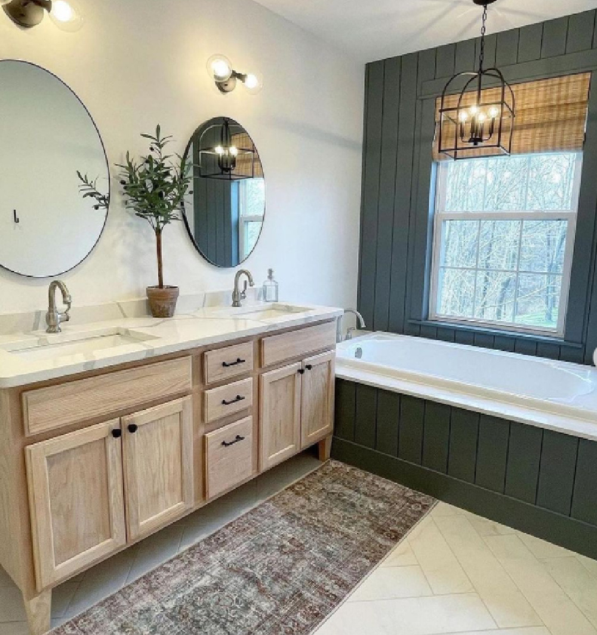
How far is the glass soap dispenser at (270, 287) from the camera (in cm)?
288.7
